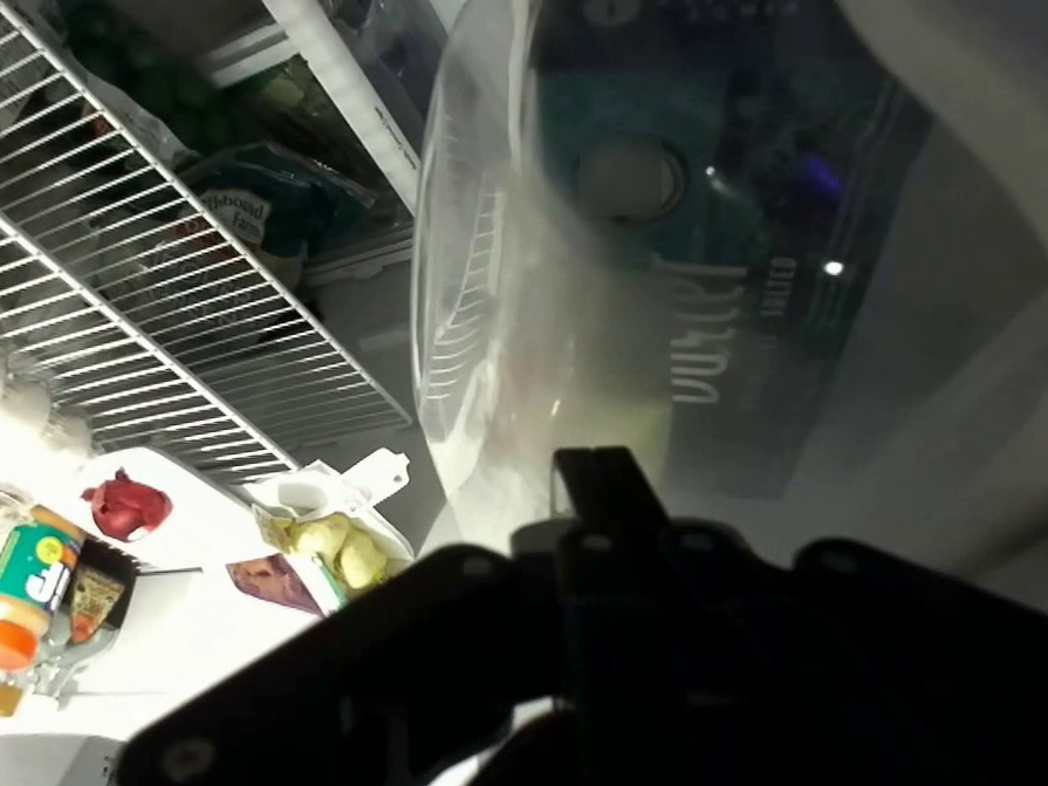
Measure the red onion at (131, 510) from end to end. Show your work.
Actual span: about 6.4 cm
Edge pixels: (112, 479), (145, 532)
Apparent span = sqrt((145 - 112)^2 + (532 - 479)^2) = 62 px
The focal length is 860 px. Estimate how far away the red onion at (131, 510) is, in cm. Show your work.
Distance from the camera = focal length * actual span / apparent span = 860 * 6.4 / 62 = 88.8 cm
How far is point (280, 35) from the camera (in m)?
0.94
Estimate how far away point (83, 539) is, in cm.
91.9
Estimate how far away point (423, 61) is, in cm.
110.0
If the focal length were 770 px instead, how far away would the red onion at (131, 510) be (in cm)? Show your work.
Distance from the camera = focal length * actual span / apparent span = 770 * 6.4 / 62 = 79.5 cm
